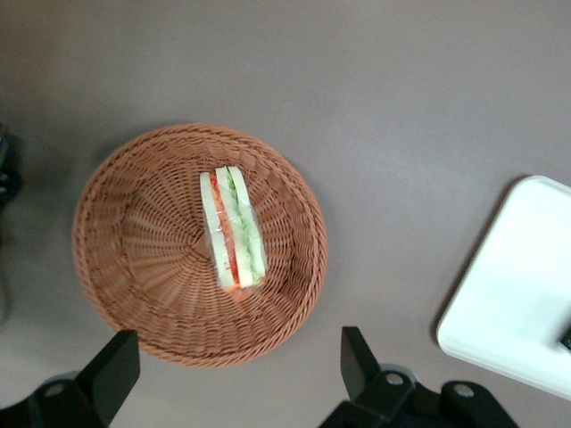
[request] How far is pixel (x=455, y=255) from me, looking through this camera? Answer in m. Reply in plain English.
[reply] From the lens, pixel (x=455, y=255) is about 0.462 meters away.
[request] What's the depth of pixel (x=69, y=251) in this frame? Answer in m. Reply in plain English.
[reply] Pixel (x=69, y=251) sits 0.452 meters from the camera.
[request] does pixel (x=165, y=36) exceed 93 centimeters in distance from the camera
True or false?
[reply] False
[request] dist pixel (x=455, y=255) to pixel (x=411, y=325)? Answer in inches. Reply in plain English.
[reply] The direct distance between pixel (x=455, y=255) and pixel (x=411, y=325) works out to 4.5 inches.
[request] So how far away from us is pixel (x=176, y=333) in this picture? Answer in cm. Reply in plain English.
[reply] Along the camera's viewing axis, pixel (x=176, y=333) is 44.6 centimeters out.
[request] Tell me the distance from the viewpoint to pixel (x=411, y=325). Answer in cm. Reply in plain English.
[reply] The camera sees pixel (x=411, y=325) at a depth of 48.3 centimeters.
